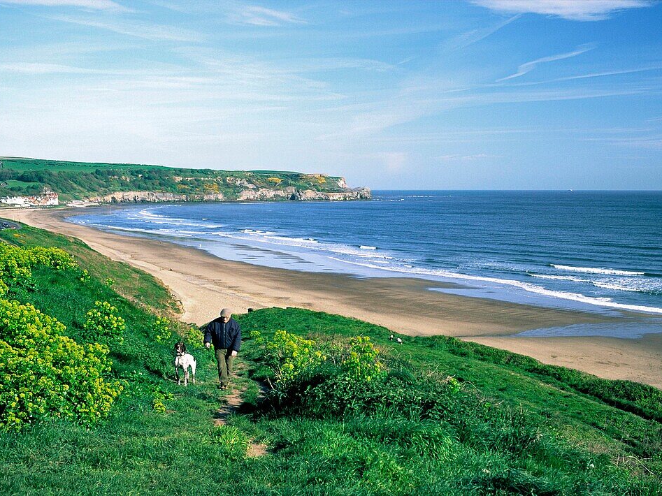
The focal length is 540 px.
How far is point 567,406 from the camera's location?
44.6 feet

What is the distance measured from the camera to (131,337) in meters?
13.8

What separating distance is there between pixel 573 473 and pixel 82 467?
6694 mm

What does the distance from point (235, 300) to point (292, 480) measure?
24653 millimetres

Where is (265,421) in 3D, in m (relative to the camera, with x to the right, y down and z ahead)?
(-1.09, 2.90, 9.00)

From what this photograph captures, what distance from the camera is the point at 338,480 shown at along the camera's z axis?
263 inches

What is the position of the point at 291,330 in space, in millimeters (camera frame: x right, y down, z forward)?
(-1438, 3038, 19867)

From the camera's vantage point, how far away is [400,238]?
2832 inches

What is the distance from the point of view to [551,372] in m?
17.3

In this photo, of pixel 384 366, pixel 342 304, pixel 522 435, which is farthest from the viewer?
pixel 342 304

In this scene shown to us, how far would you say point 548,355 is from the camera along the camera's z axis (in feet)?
73.4

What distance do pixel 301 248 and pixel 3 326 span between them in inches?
2103

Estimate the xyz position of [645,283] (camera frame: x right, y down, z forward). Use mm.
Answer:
(22999, 2639, 38323)

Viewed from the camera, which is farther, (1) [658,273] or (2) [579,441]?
(1) [658,273]

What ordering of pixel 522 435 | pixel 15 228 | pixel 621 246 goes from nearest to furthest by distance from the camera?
pixel 522 435 → pixel 15 228 → pixel 621 246

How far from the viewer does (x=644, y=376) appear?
784 inches

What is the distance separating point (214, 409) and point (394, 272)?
114 ft

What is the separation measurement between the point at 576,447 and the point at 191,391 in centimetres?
734

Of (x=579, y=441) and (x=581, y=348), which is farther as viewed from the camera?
(x=581, y=348)

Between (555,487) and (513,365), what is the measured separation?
12.0m

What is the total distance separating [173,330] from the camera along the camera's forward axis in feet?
57.3

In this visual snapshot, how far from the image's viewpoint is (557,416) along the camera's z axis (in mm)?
12465
